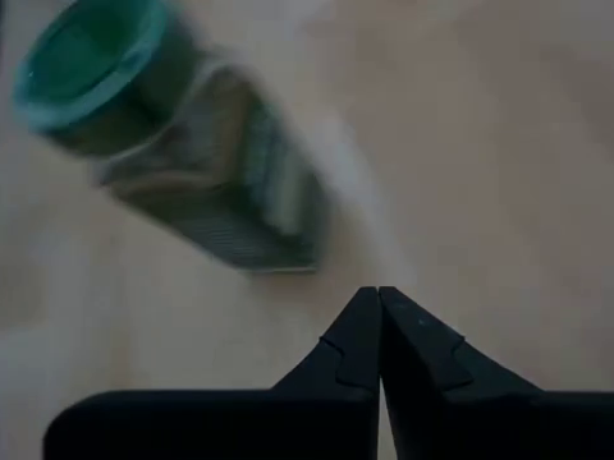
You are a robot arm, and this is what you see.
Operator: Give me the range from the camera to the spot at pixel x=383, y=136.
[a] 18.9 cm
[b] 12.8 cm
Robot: a
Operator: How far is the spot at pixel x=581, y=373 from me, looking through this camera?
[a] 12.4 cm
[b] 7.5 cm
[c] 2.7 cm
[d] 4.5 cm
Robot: a
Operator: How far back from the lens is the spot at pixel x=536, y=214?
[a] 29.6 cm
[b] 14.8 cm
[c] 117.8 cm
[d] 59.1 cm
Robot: b
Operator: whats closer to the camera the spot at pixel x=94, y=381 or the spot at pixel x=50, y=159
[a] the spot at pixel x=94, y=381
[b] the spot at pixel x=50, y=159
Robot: a
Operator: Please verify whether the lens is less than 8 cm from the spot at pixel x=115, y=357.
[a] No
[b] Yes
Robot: a
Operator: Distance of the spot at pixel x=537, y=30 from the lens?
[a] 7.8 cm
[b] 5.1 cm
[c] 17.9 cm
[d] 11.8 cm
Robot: c
